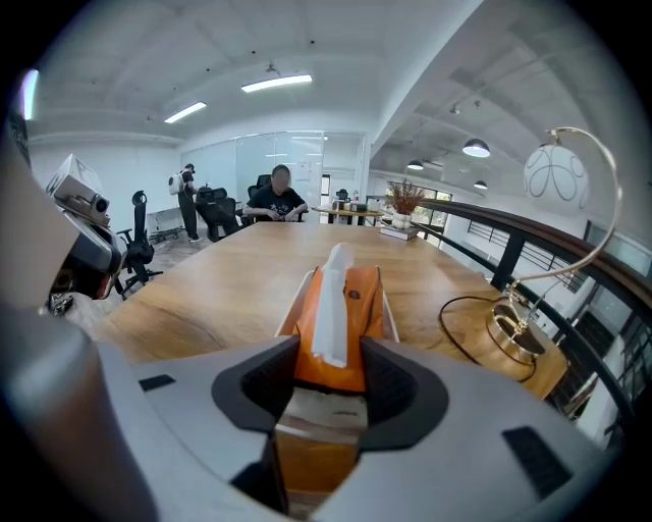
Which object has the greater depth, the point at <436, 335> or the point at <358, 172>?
point at <358, 172>

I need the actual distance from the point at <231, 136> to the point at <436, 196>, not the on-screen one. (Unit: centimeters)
772

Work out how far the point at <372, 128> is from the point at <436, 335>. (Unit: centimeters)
412

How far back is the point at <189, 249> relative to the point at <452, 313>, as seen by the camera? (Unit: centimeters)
221

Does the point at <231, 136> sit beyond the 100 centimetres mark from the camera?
Yes

